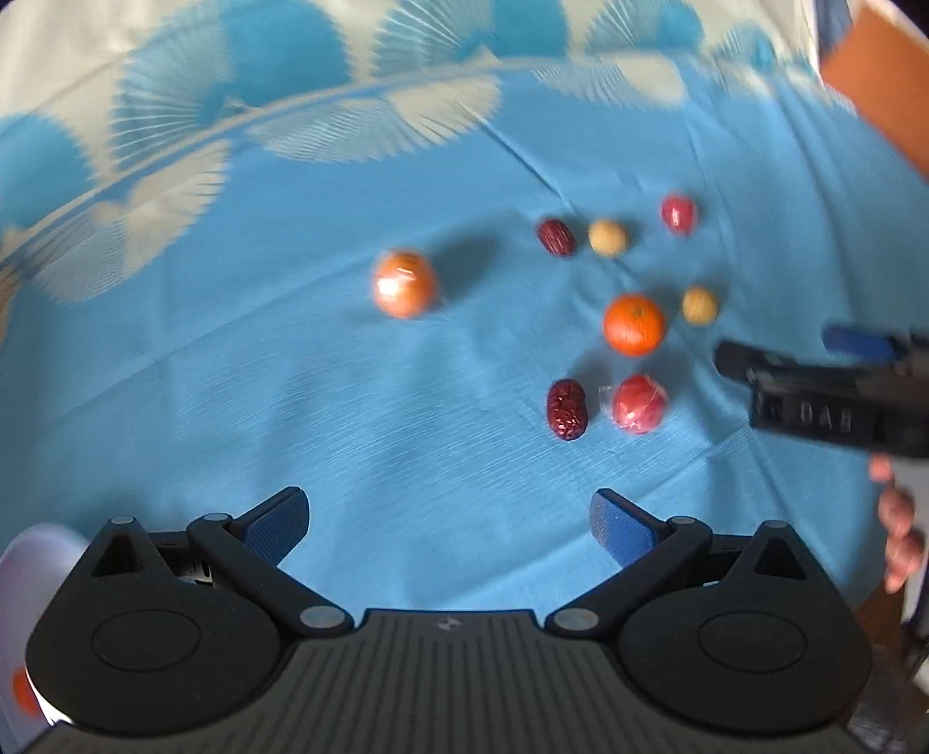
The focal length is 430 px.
To reach the horizontal middle of the picture, the blue cloth at pixel (x=290, y=377) must slide right.
To get to the spot where the blue cloth at pixel (x=290, y=377) is, the wrapped orange fruit at pixel (x=404, y=283) should go, by the camera's axes, 7 centimeters left, 5 centimeters down and 1 centimeter forward.
